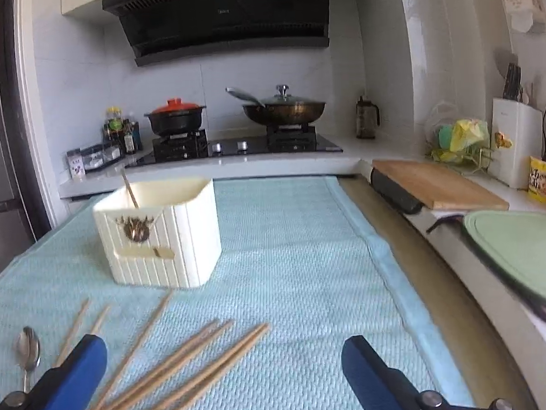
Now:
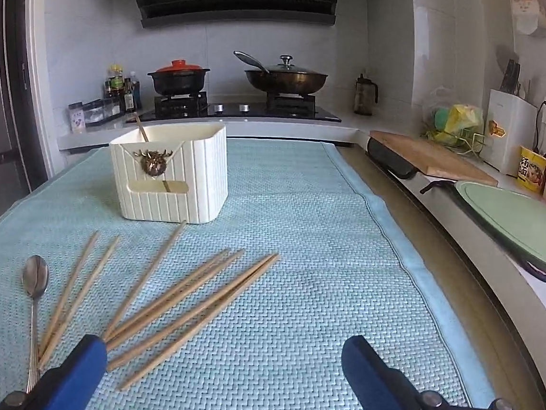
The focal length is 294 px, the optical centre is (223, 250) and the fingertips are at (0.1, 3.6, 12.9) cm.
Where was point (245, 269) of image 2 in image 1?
[233, 343]
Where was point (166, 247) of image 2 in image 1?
[154, 318]
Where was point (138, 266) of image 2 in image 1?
[125, 340]
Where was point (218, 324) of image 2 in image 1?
[201, 407]
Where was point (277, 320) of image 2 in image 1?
[262, 402]
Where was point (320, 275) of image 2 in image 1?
[313, 346]
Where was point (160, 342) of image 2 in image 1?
out of view
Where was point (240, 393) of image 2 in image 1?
out of view
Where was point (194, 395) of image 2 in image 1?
out of view
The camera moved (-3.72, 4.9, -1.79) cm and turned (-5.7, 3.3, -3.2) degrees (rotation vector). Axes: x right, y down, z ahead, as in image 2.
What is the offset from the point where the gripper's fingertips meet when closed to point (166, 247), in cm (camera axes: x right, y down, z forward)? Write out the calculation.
Match in image 1: (154, 318)
Lens distortion: too large to triangulate
Estimated depth ≈ 36.9 cm
Right of the camera = (x - centre x) × depth / focal length = (166 - 223) × 36.9 / 294 = -7.2 cm
Down from the camera = (y - centre y) × depth / focal length = (247 - 250) × 36.9 / 294 = -0.4 cm
From the fingertips = (right, down, depth) - fingertips = (-7.2, -0.4, 36.9) - (0.1, 3.6, 12.9) = (-7.3, -4.0, 24.0) cm
Between the fingers? no
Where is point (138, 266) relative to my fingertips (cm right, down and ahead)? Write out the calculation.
Match in image 1: (125, 340)
Lens distortion: too large to triangulate
Estimated depth ≈ 34.8 cm
Right of the camera ≈ -10.3 cm
Down from the camera ≈ 1.9 cm
From the fingertips = (right, down, depth) - fingertips = (-10.3, 1.9, 34.8) - (0.1, 3.6, 12.9) = (-10.4, -1.7, 21.9) cm
Between the fingers? no
